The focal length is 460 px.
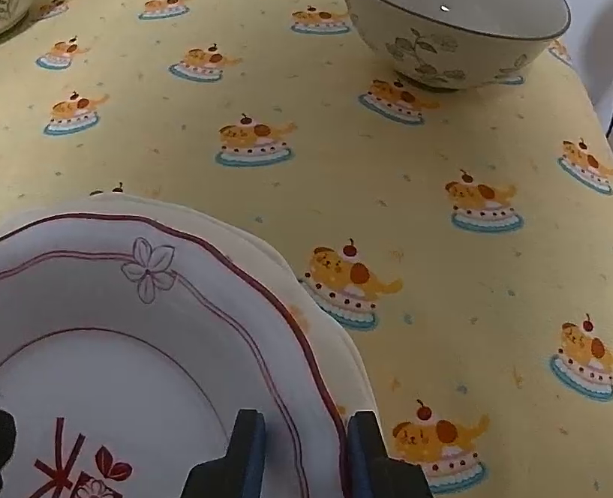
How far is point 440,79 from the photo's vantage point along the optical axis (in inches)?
8.42

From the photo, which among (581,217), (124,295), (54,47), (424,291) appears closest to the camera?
(124,295)

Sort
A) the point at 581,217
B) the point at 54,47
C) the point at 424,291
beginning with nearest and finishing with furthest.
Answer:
the point at 424,291 → the point at 581,217 → the point at 54,47

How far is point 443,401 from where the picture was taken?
0.165 metres

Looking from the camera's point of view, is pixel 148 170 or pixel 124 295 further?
pixel 148 170

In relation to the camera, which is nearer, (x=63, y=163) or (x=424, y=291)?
(x=424, y=291)

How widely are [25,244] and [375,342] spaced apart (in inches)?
5.15

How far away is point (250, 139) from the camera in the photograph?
22.7 cm

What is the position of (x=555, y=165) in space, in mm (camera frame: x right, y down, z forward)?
(136, -50, 226)

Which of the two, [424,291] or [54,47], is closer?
[424,291]

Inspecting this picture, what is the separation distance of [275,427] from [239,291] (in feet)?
0.112

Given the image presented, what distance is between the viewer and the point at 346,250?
0.644 ft

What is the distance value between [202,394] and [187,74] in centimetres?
20.0

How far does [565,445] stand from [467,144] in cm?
15.5

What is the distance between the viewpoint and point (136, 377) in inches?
4.94

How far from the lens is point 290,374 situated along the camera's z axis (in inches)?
4.06

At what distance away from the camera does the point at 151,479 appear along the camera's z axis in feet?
0.382

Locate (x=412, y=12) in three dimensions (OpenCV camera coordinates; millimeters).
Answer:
(44, -101, 174)

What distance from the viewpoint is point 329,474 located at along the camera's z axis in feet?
0.309

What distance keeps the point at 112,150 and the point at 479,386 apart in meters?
0.209

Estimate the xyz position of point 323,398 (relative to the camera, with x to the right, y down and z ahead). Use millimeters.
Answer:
(4, 33, 98)

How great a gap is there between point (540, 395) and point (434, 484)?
0.058m

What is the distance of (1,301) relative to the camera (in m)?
0.123
